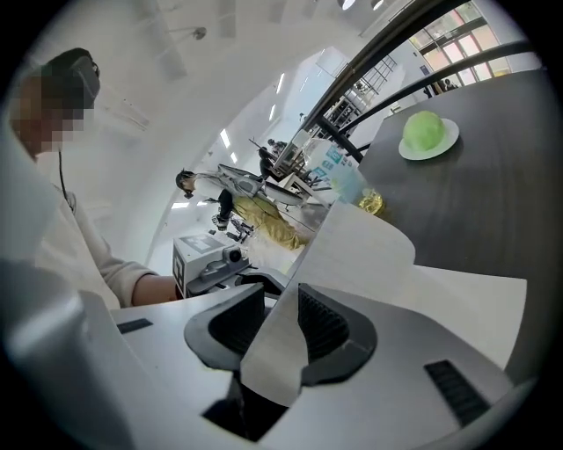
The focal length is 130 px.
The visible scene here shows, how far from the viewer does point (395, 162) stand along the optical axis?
0.255m

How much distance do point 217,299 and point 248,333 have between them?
0.122 feet

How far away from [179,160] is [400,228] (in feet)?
8.756

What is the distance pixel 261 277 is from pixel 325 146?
225mm

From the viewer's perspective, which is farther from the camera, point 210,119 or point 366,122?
point 366,122

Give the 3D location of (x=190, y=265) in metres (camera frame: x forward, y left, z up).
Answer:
(0.132, 0.105, -0.054)

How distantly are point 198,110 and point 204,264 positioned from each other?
2764 millimetres

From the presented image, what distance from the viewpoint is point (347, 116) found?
2626 millimetres

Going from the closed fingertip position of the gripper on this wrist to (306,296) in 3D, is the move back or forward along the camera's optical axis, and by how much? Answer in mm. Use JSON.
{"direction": "back", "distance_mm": 19}

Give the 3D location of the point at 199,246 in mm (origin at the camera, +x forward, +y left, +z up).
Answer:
(165, 114, -38)

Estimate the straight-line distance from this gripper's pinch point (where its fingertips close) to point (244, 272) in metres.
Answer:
0.086

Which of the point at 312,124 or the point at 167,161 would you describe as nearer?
the point at 312,124

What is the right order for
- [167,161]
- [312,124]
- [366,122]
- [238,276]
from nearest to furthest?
[238,276]
[312,124]
[167,161]
[366,122]

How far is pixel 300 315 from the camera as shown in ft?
0.317

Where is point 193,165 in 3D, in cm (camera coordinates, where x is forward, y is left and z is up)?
(191.2, 148.4, 89.9)

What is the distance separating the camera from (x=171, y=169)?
1.768 metres

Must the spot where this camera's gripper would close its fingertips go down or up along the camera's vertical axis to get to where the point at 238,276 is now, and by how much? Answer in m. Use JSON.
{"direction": "down", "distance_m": 0.023}

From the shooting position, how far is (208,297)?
0.231ft

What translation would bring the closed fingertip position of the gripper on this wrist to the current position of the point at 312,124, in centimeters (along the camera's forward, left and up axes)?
(71.7, -23.0, 73.1)

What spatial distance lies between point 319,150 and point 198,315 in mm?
246

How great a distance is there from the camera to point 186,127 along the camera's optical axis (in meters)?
1.668

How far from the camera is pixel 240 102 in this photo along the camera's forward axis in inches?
73.32

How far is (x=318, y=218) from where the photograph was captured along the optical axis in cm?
193.3

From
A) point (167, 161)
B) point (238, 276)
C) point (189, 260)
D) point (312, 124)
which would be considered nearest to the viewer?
point (189, 260)

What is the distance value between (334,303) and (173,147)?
2722 mm

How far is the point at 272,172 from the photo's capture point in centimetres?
272.1

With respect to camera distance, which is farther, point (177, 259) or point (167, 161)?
point (167, 161)
